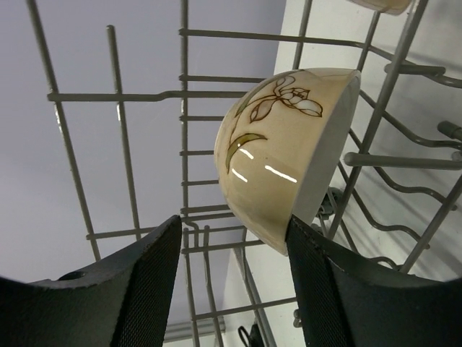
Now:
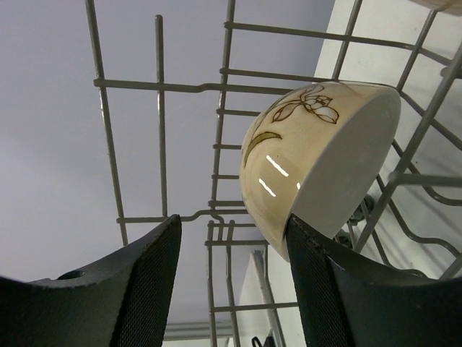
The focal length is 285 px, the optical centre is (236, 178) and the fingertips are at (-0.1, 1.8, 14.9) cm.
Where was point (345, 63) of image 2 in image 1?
[302, 63]
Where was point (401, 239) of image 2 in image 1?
[369, 229]
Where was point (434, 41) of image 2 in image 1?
[381, 39]
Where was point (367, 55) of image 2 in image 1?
[321, 55]
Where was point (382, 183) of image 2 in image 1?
[345, 175]
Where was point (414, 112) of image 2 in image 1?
[367, 104]
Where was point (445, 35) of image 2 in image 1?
[389, 33]
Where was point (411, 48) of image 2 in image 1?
[362, 46]
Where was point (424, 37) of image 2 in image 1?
[372, 35]
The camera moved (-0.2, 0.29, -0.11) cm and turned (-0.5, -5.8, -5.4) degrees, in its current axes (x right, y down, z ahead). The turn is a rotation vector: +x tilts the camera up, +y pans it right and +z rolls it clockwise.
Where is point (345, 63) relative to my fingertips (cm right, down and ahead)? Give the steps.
In image 1: (302, 63)
Lens distortion: small
Corrected for the turn = (302, 63) rotated by (0.5, 5.8, 5.4) degrees = (345, 65)
Parallax in y = 65 - 63 = 2 px, too small to triangulate
Depth ≈ 32.8 cm
Right of the camera = (x - centre x) * depth / focal length = (345 - 236) * 32.8 / 285 = 12.5 cm
Down from the camera = (y - centre y) * depth / focal length = (63 - 178) * 32.8 / 285 = -13.2 cm
Offset = (right, down, depth) - fingertips = (12.5, -13.2, 32.8) - (-0.1, 1.8, 14.9) = (12.6, -15.0, 17.9) cm
Between the fingers? no
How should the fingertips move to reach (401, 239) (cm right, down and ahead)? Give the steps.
In image 1: (369, 229)
Lens distortion: small
Corrected for the turn = (369, 229) rotated by (0.5, 5.8, 5.4) degrees = (400, 243)
Parallax in y = 243 - 239 = 4 px, too small to triangulate
Depth ≈ 22.9 cm
Right of the camera ≈ 13.4 cm
Down from the camera ≈ 5.0 cm
Offset = (right, down, depth) - fingertips = (13.4, 5.0, 22.9) - (-0.1, 1.8, 14.9) = (13.5, 3.2, 8.0) cm
Between the fingers? no
